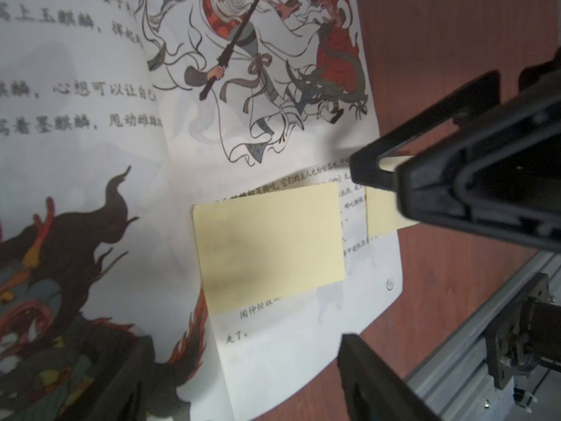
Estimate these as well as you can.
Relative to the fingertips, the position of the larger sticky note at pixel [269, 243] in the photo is higher.
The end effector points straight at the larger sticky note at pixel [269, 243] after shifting 1 cm to the right and 0 cm up.
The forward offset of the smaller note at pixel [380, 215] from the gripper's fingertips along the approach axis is 10 cm.
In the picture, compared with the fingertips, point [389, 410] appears lower.
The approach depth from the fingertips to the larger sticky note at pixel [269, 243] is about 5 cm.
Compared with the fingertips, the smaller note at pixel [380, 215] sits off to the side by 10 cm to the right.
